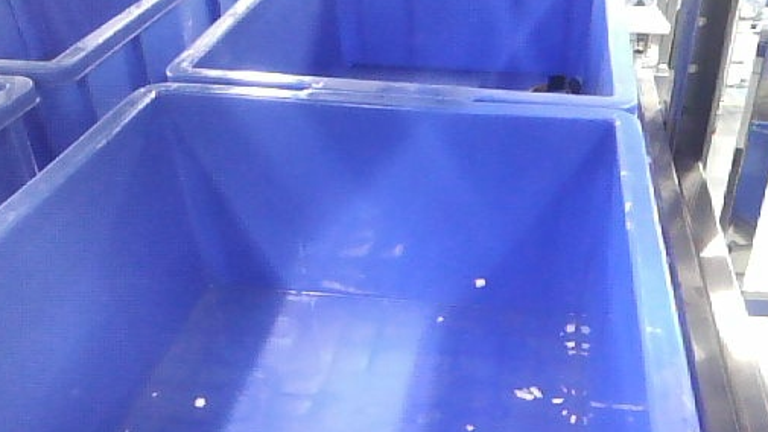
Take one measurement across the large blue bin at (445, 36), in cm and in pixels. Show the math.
Actual span ≈ 33.6 cm
Opposite edges: (218, 22), (631, 49)
Span in pixels = √((631 − 218)² + (49 − 22)²) = 414 px
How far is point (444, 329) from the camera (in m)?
0.582
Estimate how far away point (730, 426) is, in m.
0.485
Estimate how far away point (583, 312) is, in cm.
58.6
